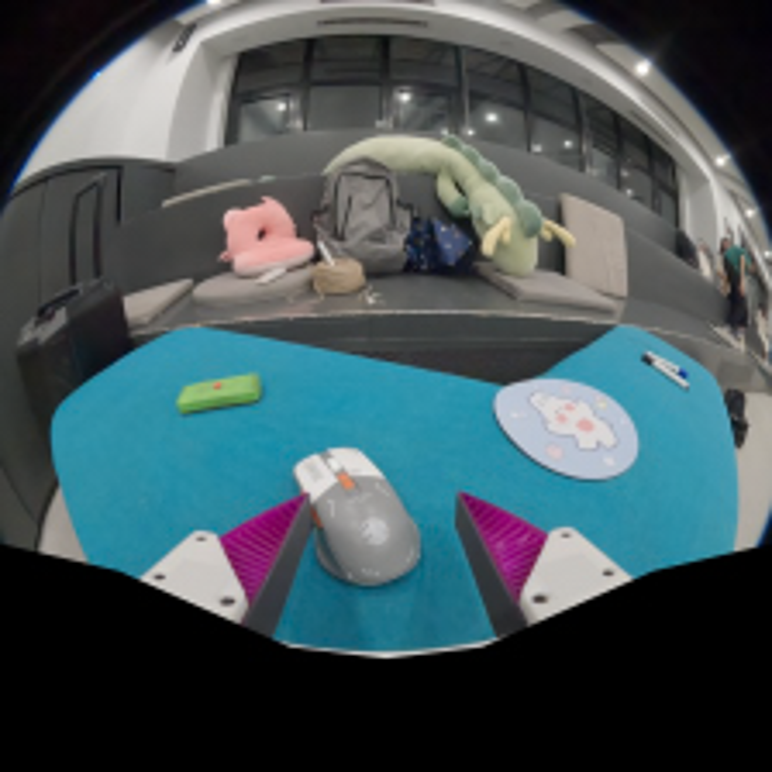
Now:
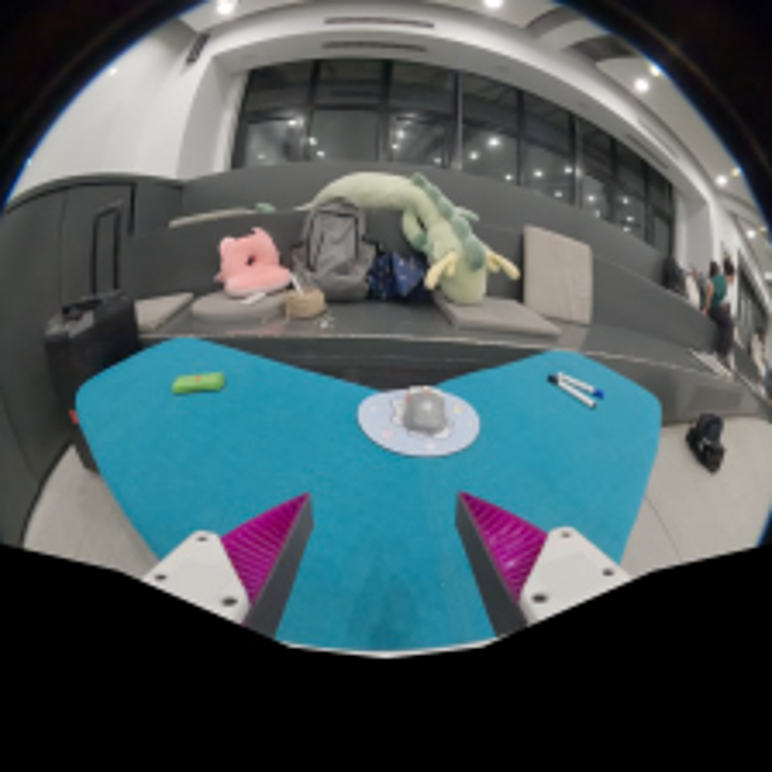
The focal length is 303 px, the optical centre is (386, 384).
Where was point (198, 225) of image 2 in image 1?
[195, 201]
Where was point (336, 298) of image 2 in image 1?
[371, 270]
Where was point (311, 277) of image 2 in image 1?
[341, 246]
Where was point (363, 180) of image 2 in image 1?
[386, 143]
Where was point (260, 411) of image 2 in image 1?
[343, 435]
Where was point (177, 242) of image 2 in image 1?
[171, 223]
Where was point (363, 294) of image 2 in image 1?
[401, 266]
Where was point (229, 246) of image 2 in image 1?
[234, 218]
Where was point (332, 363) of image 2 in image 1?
[389, 348]
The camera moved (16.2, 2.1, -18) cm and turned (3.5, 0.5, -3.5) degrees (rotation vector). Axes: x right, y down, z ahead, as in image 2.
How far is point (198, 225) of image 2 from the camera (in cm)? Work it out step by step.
Match in image 1: (195, 201)
Lens distortion: too large to triangulate
Depth by eye: about 108.5 cm
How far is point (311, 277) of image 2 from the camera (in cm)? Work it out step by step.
Match in image 1: (341, 246)
Lens distortion: too large to triangulate
Depth by eye: about 107.7 cm
